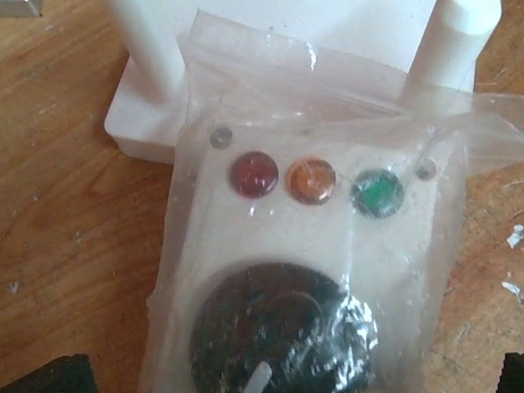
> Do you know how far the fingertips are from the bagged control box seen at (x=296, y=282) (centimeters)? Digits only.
2
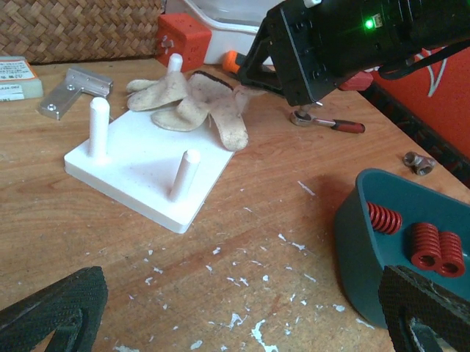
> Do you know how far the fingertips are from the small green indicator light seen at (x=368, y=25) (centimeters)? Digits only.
16
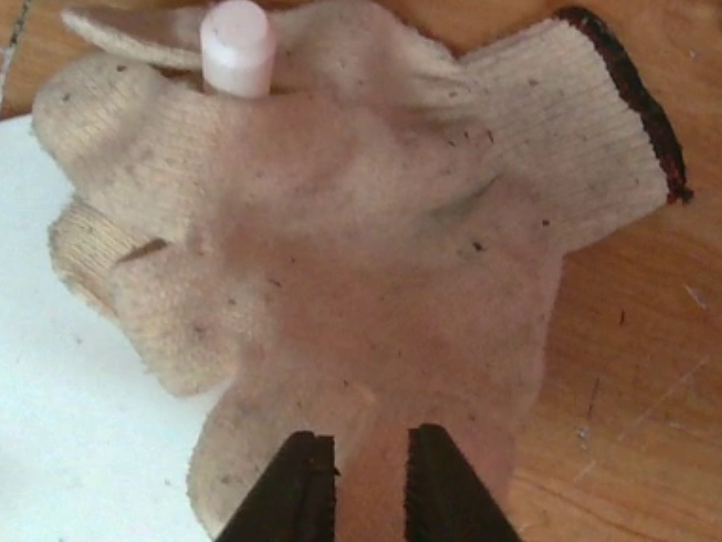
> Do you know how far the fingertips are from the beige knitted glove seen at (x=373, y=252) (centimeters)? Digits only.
8
